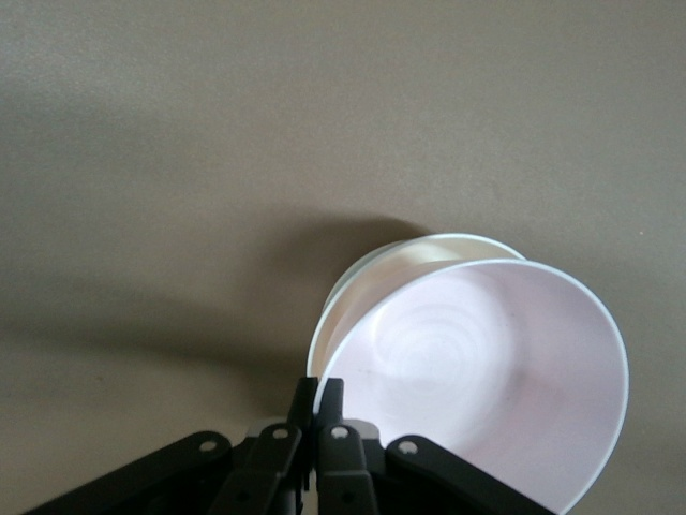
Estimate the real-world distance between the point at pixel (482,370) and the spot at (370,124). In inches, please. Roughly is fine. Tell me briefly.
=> About 5in.
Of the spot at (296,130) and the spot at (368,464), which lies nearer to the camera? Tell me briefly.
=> Going with the spot at (368,464).
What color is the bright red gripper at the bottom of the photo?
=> It's black, not red.
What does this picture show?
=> A black robotic gripper holds the rim of a pale, round container, with another one nested behind it, above a plain brownish-beige surface.
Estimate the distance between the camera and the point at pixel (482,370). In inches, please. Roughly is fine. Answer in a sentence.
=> Its depth is about 8in.
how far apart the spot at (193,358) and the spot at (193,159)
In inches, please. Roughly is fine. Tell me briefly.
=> Best guess: 4in.
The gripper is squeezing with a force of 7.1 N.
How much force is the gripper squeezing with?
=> The gripper is squeezing with a force of 7.1 N.
